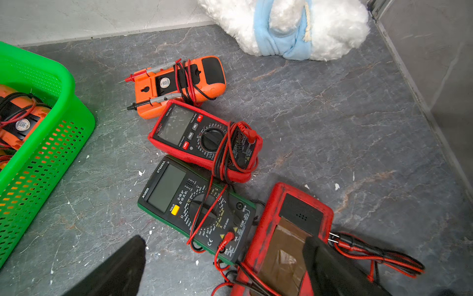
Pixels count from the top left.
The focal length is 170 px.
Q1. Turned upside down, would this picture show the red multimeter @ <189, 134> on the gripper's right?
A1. Yes.

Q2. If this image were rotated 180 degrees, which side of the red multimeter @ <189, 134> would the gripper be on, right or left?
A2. Left.

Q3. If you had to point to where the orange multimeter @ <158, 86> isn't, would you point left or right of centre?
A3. Right.

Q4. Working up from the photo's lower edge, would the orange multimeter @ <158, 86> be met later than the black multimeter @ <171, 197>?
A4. Yes.

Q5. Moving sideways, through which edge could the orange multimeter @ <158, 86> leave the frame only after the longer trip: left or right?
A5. Right.

